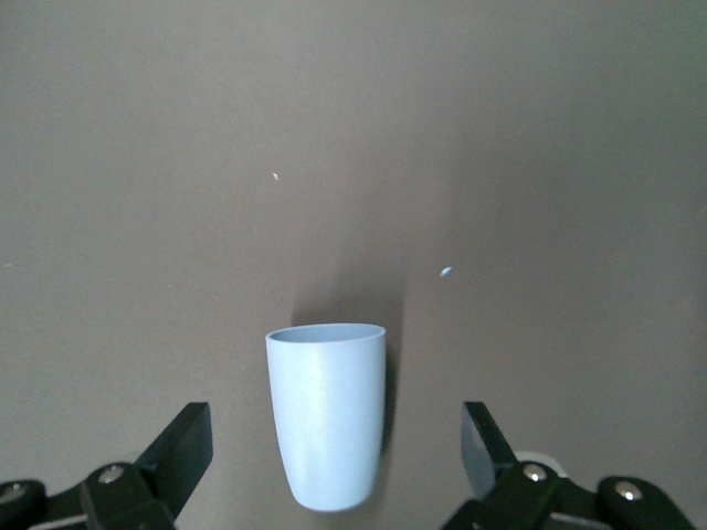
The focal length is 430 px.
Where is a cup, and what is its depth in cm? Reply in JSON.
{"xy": [325, 367], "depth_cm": 24.9}
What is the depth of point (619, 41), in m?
0.358
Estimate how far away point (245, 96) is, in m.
0.334
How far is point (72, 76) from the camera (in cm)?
32.7
